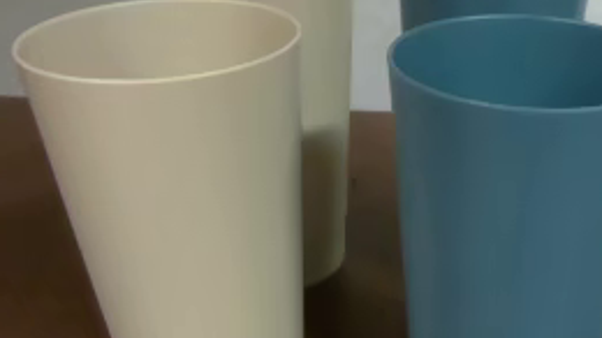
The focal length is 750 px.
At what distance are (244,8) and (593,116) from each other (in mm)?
149

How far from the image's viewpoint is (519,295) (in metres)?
0.23

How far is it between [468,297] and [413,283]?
0.03 metres

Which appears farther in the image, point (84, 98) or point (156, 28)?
point (156, 28)

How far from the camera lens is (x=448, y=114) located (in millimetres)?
208

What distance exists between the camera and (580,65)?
0.862 feet

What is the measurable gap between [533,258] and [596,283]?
0.091ft

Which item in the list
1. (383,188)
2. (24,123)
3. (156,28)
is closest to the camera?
(156,28)

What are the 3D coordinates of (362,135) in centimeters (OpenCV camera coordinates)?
(4.9, -2.5, 58.7)

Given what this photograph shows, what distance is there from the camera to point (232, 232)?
0.850 ft

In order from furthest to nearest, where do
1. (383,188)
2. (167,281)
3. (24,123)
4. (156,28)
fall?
1. (24,123)
2. (383,188)
3. (156,28)
4. (167,281)

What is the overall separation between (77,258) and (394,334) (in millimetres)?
198

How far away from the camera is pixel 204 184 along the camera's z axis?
0.25 meters

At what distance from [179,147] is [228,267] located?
0.05 m

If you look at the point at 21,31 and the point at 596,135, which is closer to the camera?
the point at 596,135

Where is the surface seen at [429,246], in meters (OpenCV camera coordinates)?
(0.042, 0.025, 0.239)

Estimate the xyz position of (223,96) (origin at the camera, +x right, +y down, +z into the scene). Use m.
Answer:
(-0.022, -0.021, 0.234)

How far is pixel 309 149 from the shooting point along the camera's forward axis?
0.37 meters

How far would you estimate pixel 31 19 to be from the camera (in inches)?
26.55

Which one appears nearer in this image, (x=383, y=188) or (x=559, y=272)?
(x=559, y=272)

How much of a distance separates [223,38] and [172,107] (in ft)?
0.26

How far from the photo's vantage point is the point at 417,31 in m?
0.26

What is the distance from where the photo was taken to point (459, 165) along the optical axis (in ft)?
0.70
